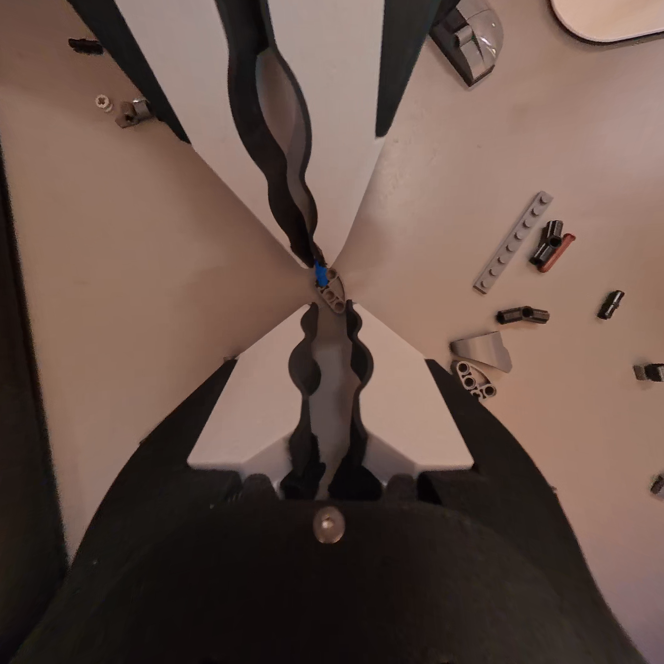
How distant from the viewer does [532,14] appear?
0.16m

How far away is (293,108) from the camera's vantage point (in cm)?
16.1

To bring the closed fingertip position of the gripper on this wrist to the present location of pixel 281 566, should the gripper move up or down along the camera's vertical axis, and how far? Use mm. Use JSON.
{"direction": "down", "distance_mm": 52}

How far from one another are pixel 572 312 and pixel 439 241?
8.3cm

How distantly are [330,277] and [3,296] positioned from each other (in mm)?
176

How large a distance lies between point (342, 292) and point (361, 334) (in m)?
0.06

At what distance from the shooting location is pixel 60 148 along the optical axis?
0.530 ft

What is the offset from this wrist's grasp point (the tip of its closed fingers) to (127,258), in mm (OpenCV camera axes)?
(-118, -27, 7)

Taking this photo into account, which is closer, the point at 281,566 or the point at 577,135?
the point at 281,566

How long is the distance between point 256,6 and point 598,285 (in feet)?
0.64

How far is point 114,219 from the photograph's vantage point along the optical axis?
160mm

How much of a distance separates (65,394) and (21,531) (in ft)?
0.22

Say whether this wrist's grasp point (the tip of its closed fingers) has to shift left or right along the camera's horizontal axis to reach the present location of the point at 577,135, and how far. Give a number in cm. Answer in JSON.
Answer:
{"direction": "right", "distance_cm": 13.8}

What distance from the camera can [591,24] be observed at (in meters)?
0.15

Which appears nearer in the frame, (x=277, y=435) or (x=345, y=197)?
(x=277, y=435)

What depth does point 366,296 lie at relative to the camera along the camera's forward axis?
0.514 feet

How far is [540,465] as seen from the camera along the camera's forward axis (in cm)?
15.1

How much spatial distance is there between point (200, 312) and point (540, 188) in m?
0.20

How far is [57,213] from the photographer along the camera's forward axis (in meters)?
0.16

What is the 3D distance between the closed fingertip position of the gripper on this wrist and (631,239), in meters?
0.17

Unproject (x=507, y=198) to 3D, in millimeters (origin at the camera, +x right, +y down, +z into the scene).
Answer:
(99, -75, 157)

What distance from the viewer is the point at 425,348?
0.509 feet

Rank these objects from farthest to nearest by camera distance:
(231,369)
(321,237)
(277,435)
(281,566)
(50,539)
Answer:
(50,539) > (321,237) > (231,369) > (277,435) > (281,566)

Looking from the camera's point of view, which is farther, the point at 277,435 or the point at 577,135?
the point at 577,135

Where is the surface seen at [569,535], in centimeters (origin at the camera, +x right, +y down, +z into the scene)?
(4.4, 3.8, 5.2)

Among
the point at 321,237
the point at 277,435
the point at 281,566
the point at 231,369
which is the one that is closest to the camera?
the point at 281,566

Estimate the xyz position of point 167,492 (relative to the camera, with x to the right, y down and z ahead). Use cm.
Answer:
(-3.4, 3.3, 5.7)
